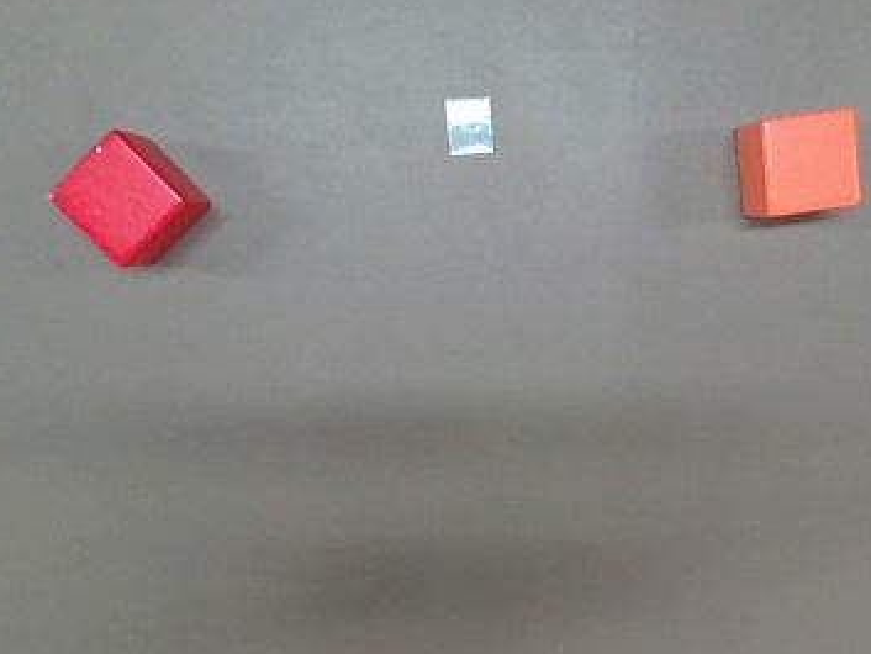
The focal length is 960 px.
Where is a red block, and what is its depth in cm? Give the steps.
Location: (124, 193)
Endpoints: (92, 237), (169, 160)
Size in pixels = sqrt((169 - 92)**2 + (237 - 160)**2) = 109 px
Actual size ~ 5.4 cm
Distance from the camera = focal length * actual size / size in pixels = 960 * 5.4 / 109 = 47.6 cm
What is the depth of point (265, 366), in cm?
54.0
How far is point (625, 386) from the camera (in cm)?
55.7
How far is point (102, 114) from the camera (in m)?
0.506
